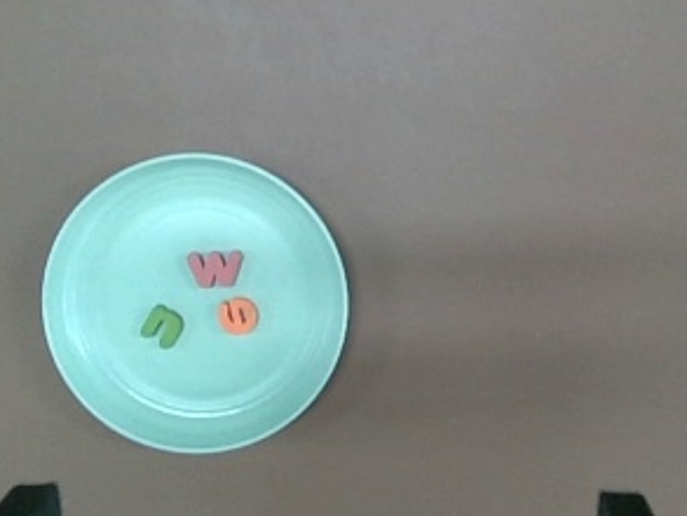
green plate pixel = (111, 364)
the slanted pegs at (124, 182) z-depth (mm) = Not in this picture
